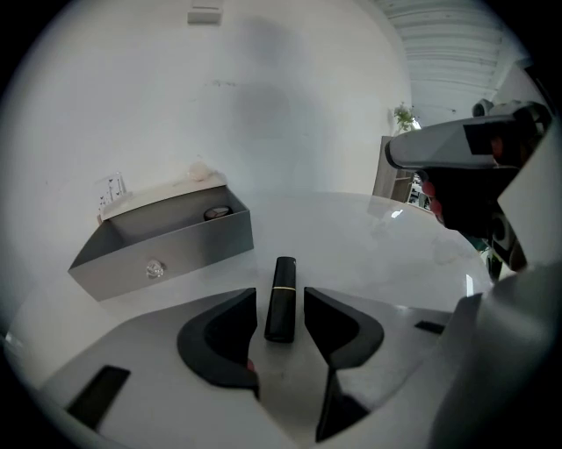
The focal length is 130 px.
(1) Jaw opening for the lipstick at pixel column 281, row 298 (mm)? Just the number.
Solution: 18
(2) If I drew a straight line from the lipstick at pixel column 281, row 298 to the box at pixel column 162, row 245, how long would it be (mm)? Just the number.
Solution: 119
